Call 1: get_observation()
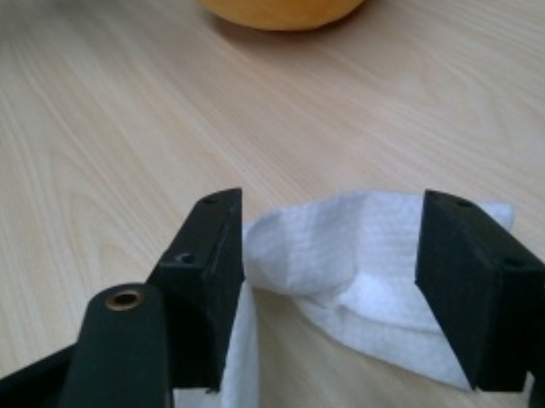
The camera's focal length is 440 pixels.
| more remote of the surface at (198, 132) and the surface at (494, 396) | The surface at (198, 132) |
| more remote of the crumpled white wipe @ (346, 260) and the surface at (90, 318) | The crumpled white wipe @ (346, 260) |
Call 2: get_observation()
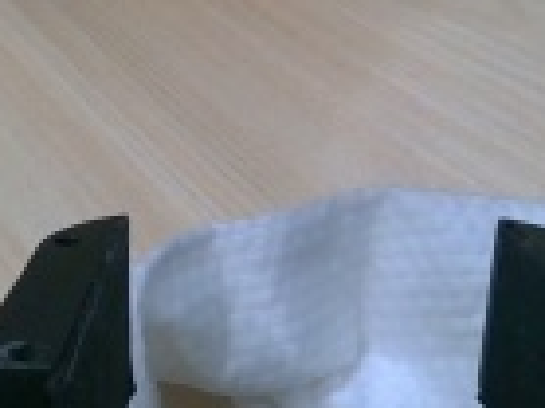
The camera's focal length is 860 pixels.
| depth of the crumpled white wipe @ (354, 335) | 156 mm |
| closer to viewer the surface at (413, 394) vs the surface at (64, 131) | The surface at (413, 394) |
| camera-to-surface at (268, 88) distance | 212 mm |
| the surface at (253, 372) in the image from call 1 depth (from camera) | 123 mm |
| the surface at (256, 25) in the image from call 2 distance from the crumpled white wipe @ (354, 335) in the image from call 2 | 102 mm |
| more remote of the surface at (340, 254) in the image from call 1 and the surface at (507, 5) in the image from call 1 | The surface at (507, 5) in the image from call 1 |
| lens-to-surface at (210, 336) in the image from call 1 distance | 75 mm |
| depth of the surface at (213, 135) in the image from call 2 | 206 mm |
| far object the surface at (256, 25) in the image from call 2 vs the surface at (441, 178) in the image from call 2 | The surface at (256, 25) in the image from call 2 |
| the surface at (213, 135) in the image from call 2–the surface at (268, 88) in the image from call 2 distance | 19 mm |
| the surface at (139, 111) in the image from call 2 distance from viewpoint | 214 mm |
